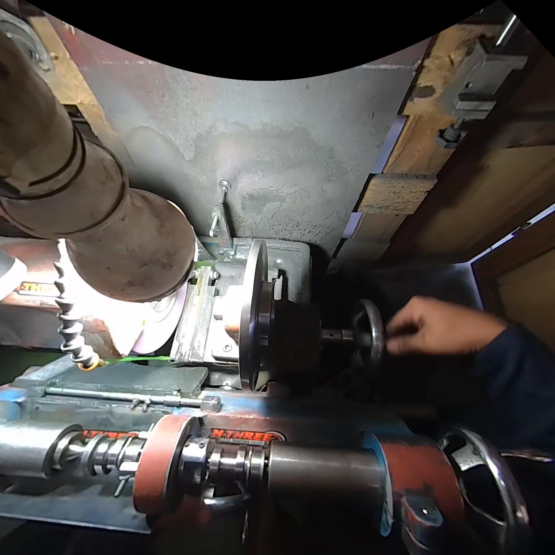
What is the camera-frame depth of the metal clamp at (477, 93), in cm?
32.3
